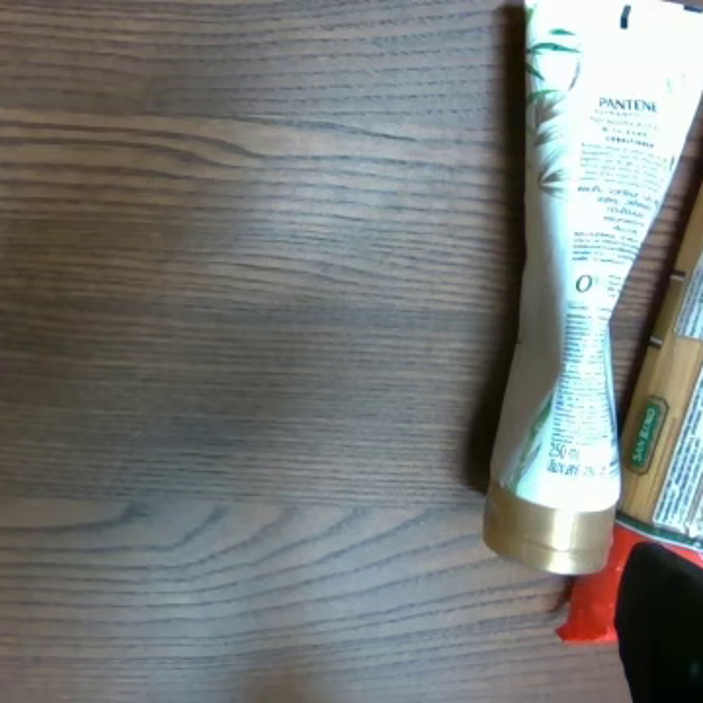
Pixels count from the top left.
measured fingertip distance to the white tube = 227mm
